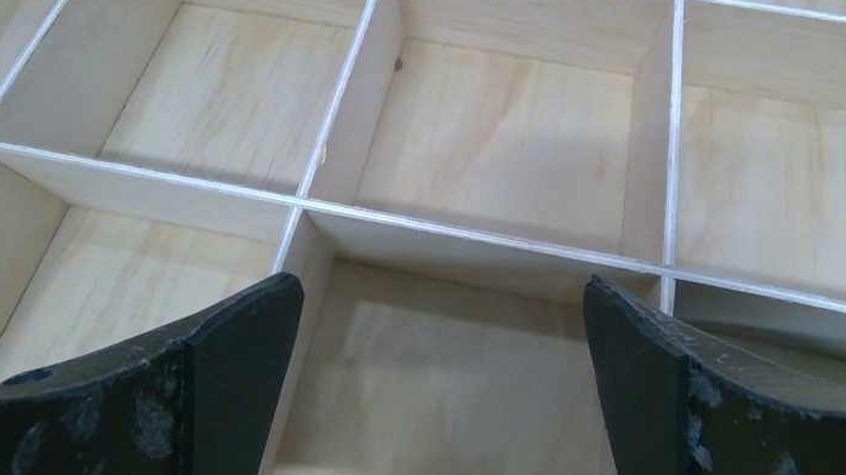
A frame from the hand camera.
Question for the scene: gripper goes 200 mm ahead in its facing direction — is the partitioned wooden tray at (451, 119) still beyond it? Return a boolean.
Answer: False
